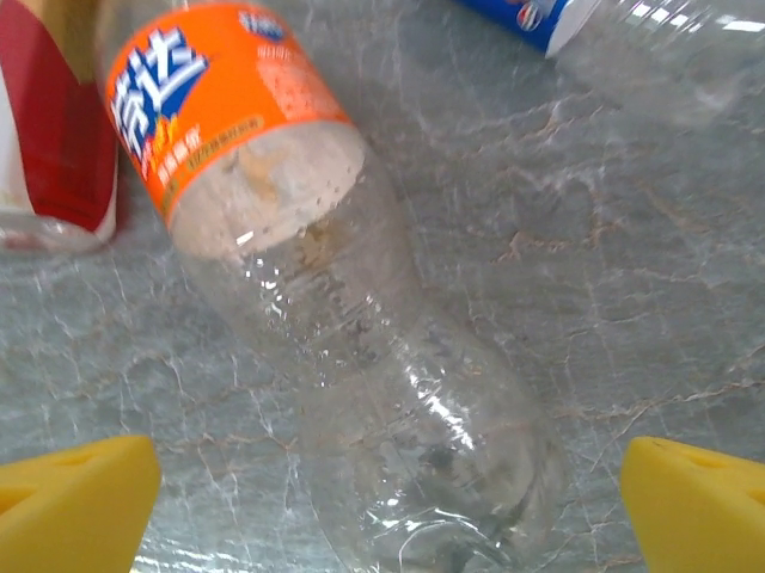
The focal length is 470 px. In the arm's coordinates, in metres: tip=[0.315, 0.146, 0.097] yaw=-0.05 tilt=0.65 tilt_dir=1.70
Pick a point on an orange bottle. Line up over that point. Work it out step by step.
Orange bottle: pixel (323, 312)
Going straight down, the gripper lands at: (402, 439)
Offset right in the picture ~ -0.021 m
Offset up in the picture ~ 0.033 m
Picture right, in the arm's axes = (cos(yaw), sin(yaw)) = (cos(-0.05), sin(-0.05)) = (0.999, -0.050)
Picture up, in the arm's axes = (-sin(yaw), cos(yaw)) = (0.050, 0.999)
Move = offset right * picture right + offset up * picture up = -0.021 * (0.999, -0.050) + 0.033 * (0.050, 0.999) = (-0.019, 0.034) m
Goal = tip + move = (0.315, 0.146) + (-0.019, 0.034) = (0.296, 0.180) m
Distance to move = sqrt((-0.019)**2 + 0.034**2) = 0.039 m
Lined up to begin with (within 0.02 m)? 0.039 >= 0.02, so no
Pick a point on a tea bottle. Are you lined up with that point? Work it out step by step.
Tea bottle: pixel (47, 143)
Going straight down, the gripper lands at: (402, 439)
Offset right in the picture ~ -0.122 m
Offset up in the picture ~ 0.093 m
Picture right, in the arm's axes = (cos(yaw), sin(yaw)) = (cos(-0.05), sin(-0.05)) = (0.999, -0.050)
Picture up, in the arm's axes = (-sin(yaw), cos(yaw)) = (0.050, 0.999)
Move = offset right * picture right + offset up * picture up = -0.122 * (0.999, -0.050) + 0.093 * (0.050, 0.999) = (-0.117, 0.099) m
Goal = tip + move = (0.315, 0.146) + (-0.117, 0.099) = (0.198, 0.245) m
Distance to move = sqrt((-0.117)**2 + 0.099**2) = 0.153 m
Lined up (within 0.02 m)? 0.153 >= 0.02, so no
